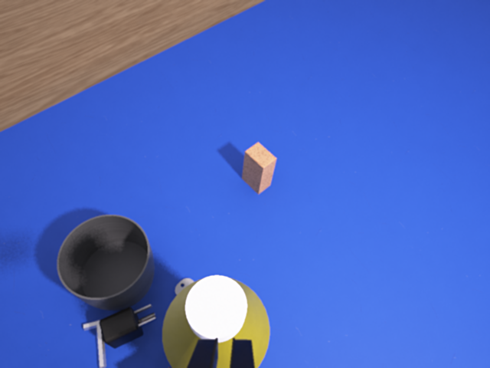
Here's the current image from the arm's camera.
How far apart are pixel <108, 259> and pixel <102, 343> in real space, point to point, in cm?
8.1
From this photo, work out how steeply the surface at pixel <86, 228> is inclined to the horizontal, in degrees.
89
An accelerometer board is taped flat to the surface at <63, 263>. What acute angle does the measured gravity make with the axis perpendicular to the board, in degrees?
89
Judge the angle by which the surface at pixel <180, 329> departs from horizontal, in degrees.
63
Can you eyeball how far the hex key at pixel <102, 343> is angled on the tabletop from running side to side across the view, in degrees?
75
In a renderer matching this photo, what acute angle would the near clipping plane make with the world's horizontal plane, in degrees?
32
